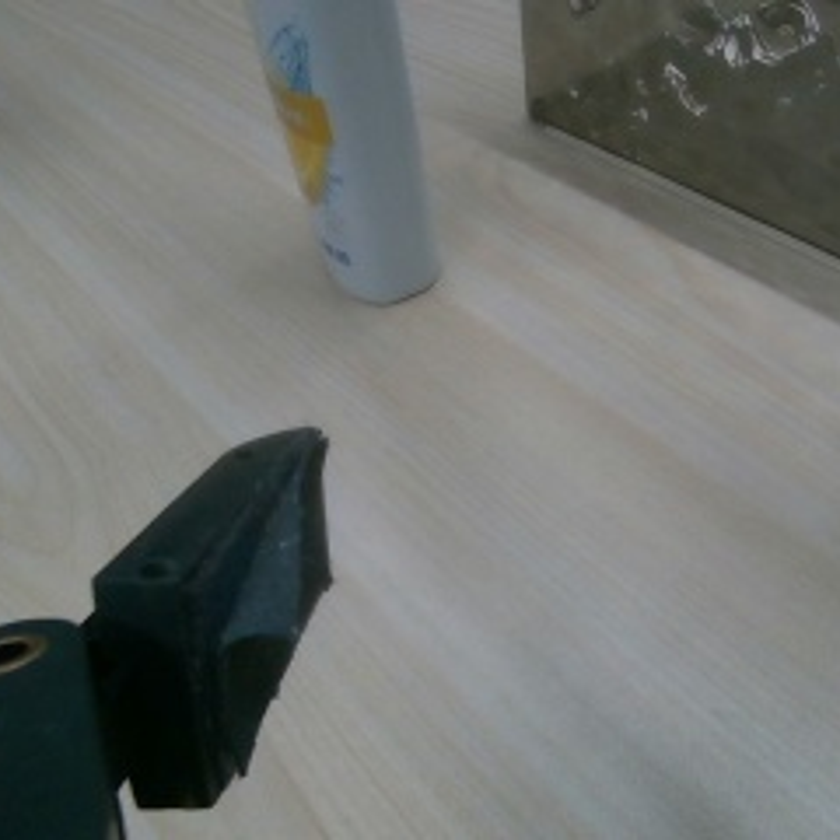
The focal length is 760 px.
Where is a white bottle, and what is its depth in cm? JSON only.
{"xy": [330, 54], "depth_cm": 18.5}
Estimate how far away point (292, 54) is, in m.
0.185
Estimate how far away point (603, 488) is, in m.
0.195
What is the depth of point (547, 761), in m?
0.153
